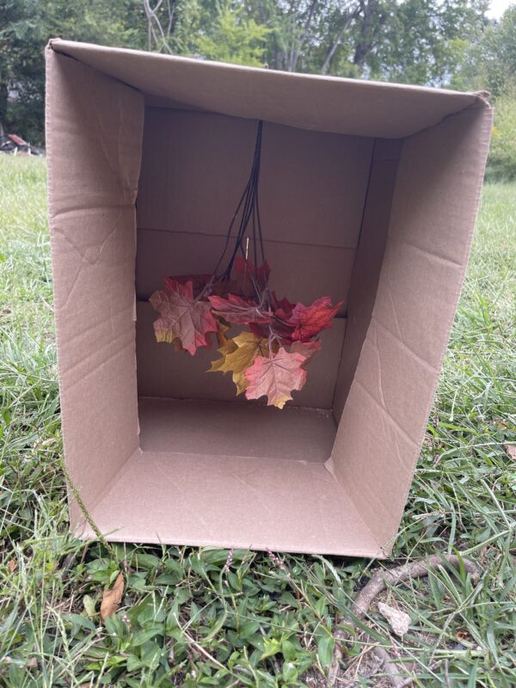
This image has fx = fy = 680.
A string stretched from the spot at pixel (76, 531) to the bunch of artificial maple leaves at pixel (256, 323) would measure 28.8 centimetres.
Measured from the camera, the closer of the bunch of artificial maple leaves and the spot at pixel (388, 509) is the spot at pixel (388, 509).
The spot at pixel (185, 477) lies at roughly 74.1 centimetres from the camera.
